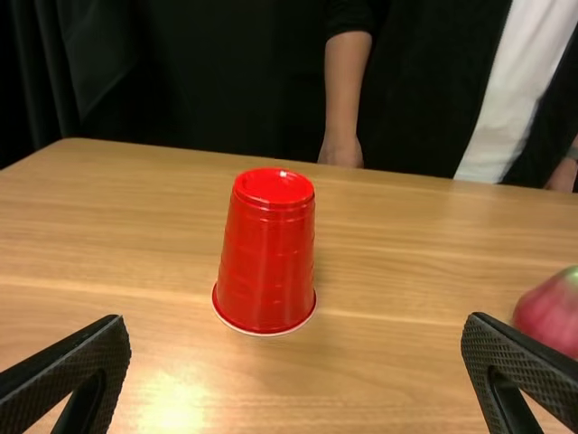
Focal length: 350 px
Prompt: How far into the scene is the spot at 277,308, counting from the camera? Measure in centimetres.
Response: Around 28.1 cm.

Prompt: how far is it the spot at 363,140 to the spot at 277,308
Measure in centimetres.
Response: Around 46.3 cm.

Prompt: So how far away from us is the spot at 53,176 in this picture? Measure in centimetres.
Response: Around 48.1 cm.

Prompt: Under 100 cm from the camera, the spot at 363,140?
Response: Yep.

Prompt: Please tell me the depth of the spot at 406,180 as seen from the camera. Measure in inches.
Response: Around 23.6 in.

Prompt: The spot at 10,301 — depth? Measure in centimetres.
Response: Around 28.8 cm.

